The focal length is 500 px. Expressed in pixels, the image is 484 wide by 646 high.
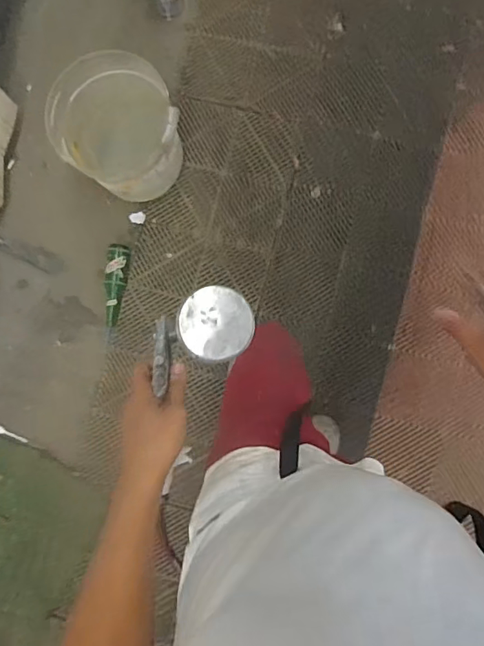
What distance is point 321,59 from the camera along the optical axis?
5.161ft

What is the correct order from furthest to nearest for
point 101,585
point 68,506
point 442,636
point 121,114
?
point 68,506, point 121,114, point 101,585, point 442,636

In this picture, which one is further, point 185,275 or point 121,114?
point 185,275

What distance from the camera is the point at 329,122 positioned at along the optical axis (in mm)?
1562

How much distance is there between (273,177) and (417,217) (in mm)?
446

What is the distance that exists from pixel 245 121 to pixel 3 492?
53.36 inches

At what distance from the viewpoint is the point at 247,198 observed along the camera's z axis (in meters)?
1.556

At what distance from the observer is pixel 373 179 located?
152.7 centimetres

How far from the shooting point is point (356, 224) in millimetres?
1521

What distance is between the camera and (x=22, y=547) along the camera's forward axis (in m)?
1.431

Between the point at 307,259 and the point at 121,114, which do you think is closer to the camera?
the point at 121,114

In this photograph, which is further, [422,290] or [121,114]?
[422,290]

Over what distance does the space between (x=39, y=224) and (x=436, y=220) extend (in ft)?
4.023

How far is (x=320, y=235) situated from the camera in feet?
5.036

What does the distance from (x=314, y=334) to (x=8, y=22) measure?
136.7 centimetres

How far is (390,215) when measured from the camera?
4.971ft

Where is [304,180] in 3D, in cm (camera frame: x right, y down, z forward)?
(18.8, -43.4, 155.2)

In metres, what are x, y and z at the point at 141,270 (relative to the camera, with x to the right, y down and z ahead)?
(-0.307, -0.158, 1.519)

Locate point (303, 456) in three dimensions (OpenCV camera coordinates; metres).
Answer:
(0.075, 0.165, 0.624)

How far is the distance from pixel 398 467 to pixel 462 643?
50.13 inches

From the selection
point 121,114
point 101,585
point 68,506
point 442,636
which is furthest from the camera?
point 68,506

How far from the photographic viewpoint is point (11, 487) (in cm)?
150.6

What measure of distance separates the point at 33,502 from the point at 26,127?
1.154 metres
